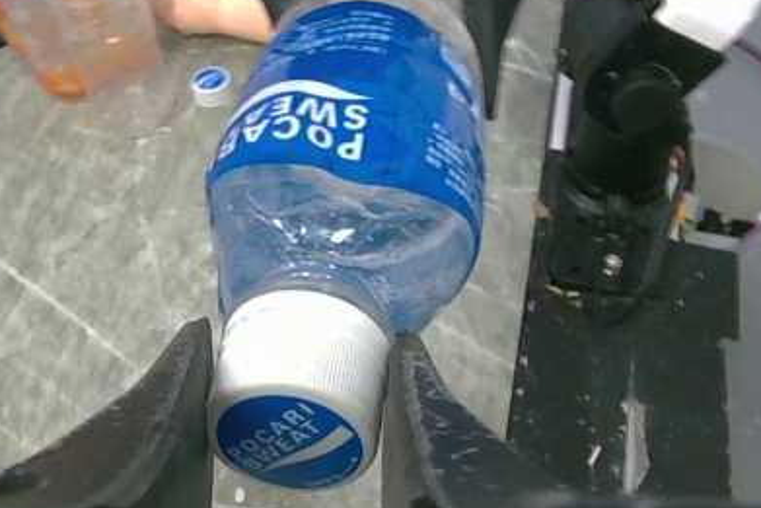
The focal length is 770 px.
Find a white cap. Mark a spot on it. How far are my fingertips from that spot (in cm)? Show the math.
Where the fingertips would meet: pixel (309, 346), depth ≈ 14.9 cm
White cap: pixel (296, 396), depth ≈ 12.2 cm
Ahead = object depth - fingertip depth = 12.2 - 14.9 = -2.7 cm
Right of the fingertips ≈ -0.1 cm
Down from the fingertips ≈ 0.5 cm
Total distance = sqrt(ahead^2 + right^2 + down^2) = sqrt((-2.7)^2 + (-0.1)^2 + 0.5^2) = 2.7 cm
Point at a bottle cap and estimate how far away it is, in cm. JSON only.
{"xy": [211, 80], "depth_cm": 58.9}
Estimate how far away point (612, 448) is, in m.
0.412
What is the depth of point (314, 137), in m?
0.150
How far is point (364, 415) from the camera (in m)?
0.126
